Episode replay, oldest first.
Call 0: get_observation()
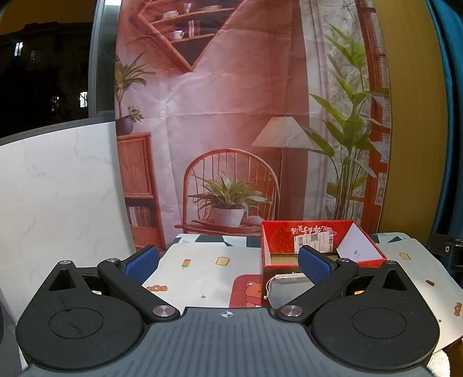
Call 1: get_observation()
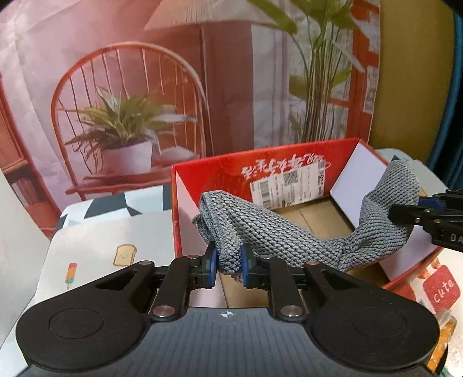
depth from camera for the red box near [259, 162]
28.5cm
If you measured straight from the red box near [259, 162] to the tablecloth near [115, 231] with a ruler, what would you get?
28.5cm
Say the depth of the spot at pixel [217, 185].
29.1cm
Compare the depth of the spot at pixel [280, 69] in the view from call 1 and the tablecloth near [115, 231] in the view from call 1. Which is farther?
the spot at pixel [280, 69] in the view from call 1
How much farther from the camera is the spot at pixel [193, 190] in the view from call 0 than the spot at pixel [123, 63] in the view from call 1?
56.5cm
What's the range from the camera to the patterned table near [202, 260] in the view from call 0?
66.3cm
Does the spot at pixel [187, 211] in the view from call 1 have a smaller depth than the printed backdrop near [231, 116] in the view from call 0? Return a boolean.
true
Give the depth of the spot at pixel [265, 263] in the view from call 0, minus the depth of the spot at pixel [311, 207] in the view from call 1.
8.4cm
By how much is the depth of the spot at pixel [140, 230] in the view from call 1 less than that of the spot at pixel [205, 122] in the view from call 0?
47.3cm
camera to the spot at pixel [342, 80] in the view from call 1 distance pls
46.0cm
